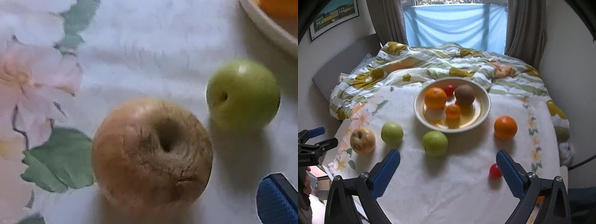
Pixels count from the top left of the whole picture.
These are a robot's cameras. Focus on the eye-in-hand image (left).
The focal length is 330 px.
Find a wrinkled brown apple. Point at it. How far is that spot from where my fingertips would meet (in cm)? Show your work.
Where the fingertips would meet: pixel (120, 165), depth ≈ 13.1 cm
Wrinkled brown apple: pixel (151, 161), depth ≈ 16.3 cm
Ahead = object depth − fingertip depth = 16.3 − 13.1 = 3.2 cm
Right of the fingertips ≈ 1.6 cm
Down from the fingertips ≈ 0.7 cm
Total distance = √(ahead² + right² + down²) = √(3.2² + 1.6² + 0.7²) = 3.6 cm
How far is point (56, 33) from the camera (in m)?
0.28
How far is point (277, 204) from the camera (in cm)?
9.1
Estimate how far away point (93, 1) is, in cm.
30.9
